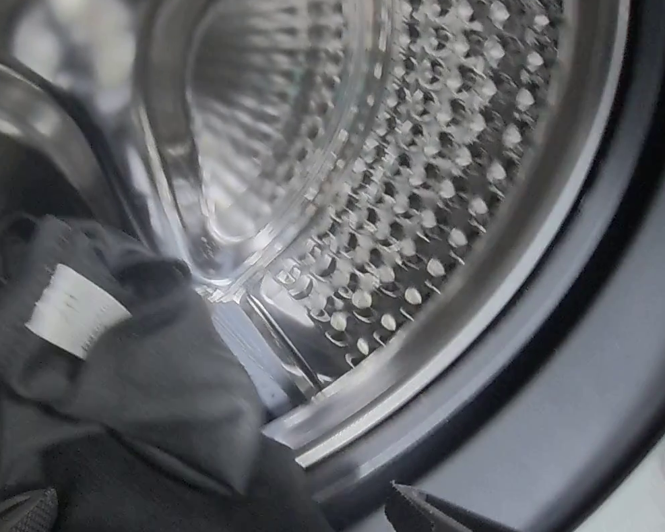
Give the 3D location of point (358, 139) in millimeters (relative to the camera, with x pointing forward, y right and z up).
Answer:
(336, 28, 119)

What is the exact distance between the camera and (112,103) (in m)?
0.18

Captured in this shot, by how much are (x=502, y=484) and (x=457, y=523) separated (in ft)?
0.14

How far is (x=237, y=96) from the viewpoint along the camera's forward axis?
0.26 metres

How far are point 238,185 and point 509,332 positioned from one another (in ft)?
0.80

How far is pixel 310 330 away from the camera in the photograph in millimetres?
293

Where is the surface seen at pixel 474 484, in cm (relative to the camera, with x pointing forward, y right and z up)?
(10.7, 5.3, -7.0)

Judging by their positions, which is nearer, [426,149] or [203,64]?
[203,64]

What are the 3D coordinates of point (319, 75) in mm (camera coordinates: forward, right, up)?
(324, -4, 181)

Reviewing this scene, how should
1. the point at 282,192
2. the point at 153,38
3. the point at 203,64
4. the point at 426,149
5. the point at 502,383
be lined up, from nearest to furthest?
the point at 502,383 < the point at 153,38 < the point at 203,64 < the point at 426,149 < the point at 282,192

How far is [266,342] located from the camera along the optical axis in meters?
0.29

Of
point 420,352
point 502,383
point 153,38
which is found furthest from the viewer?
point 153,38

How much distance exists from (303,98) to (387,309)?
20.7 cm

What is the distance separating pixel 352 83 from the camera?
331 mm

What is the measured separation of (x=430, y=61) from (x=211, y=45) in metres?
0.17

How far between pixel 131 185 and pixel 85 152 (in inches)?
1.62

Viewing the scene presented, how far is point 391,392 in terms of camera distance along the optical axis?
135mm

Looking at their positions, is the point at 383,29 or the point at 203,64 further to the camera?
the point at 383,29

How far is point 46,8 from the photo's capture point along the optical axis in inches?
5.23

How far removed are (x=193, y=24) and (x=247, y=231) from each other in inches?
7.33

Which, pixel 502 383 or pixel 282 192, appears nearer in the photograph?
pixel 502 383

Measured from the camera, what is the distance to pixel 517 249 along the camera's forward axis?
13.8cm

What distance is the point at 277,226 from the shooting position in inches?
13.66
